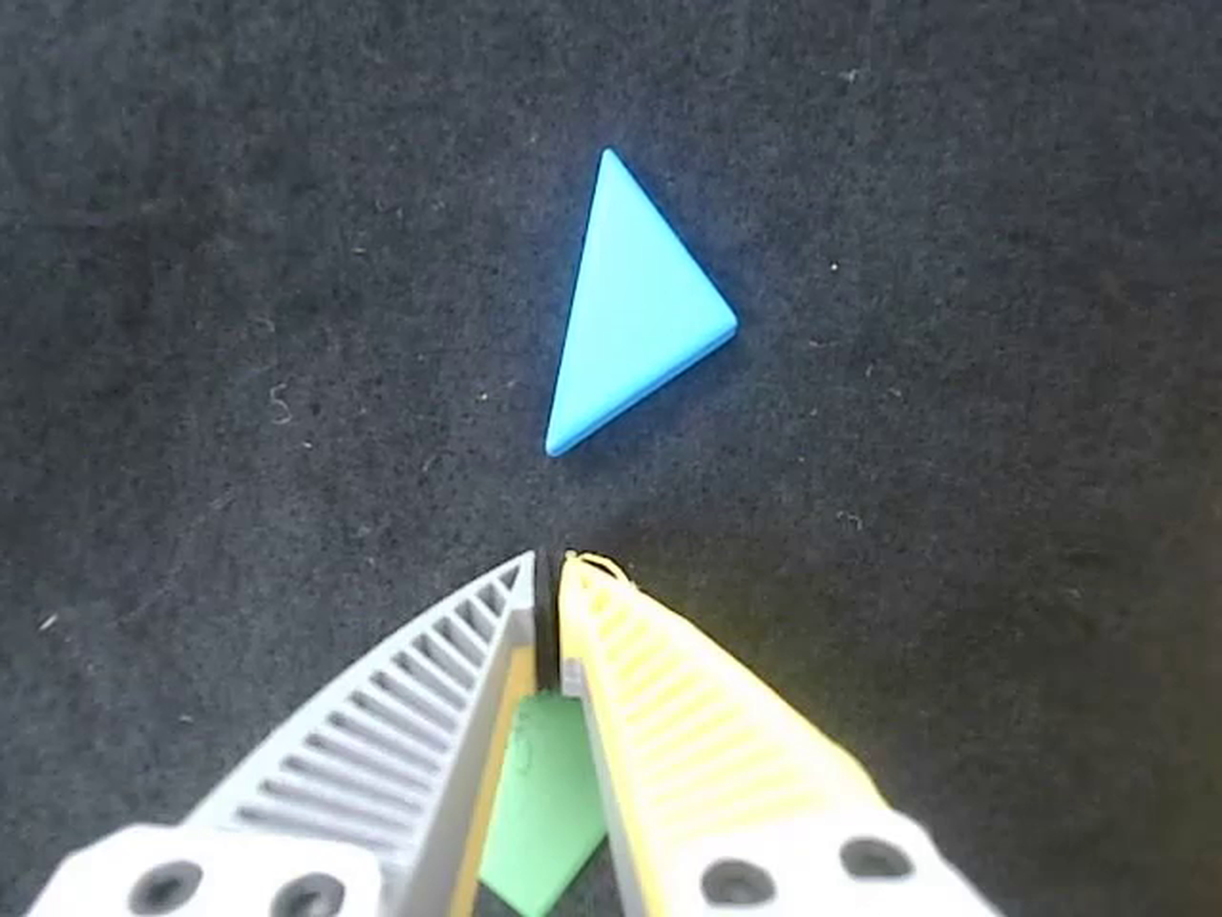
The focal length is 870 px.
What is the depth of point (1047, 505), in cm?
12.8
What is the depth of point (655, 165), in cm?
13.7
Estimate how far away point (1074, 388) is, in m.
0.128
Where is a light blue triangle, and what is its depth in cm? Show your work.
Position in the image: (638, 304)
Edge pixels: (571, 300), (736, 333)
Apparent size = sqrt((736 - 571)^2 + (333 - 300)^2) = 168 px
Real size ≈ 2.4 cm
Distance = focal length * real size / apparent size = 870 * 2.4 / 168 = 12.4 cm
